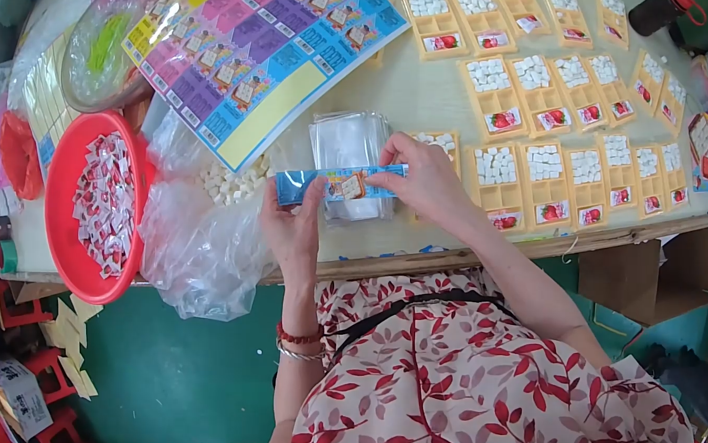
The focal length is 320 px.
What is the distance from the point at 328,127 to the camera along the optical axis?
385 millimetres

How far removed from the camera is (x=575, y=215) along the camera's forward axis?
0.419 metres

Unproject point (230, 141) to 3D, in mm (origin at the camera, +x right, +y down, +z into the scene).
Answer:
(-159, -101, 381)

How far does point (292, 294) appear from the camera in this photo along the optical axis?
33.8 centimetres

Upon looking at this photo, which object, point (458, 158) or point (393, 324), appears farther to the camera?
point (458, 158)

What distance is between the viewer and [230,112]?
0.373 meters

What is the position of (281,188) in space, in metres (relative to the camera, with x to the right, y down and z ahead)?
(-0.080, -0.036, 0.350)

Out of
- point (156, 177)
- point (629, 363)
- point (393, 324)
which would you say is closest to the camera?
point (629, 363)

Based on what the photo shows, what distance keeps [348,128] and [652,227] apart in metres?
0.562

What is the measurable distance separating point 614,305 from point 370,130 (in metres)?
0.996

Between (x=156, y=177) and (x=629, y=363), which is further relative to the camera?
(x=156, y=177)

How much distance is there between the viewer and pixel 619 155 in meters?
0.400

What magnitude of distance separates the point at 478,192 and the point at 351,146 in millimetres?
198

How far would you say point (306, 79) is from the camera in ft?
1.269

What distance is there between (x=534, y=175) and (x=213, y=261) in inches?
18.54

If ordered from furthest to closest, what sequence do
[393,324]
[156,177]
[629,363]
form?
[156,177] > [393,324] > [629,363]

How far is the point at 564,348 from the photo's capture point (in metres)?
0.224

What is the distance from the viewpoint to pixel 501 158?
0.428 meters

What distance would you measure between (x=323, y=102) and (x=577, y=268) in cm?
111.6

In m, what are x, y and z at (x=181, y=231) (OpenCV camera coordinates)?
(-0.235, 0.013, 0.394)

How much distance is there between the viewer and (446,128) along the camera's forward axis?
0.444 meters

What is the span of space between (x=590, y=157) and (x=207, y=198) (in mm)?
602

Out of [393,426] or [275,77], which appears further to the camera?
[275,77]
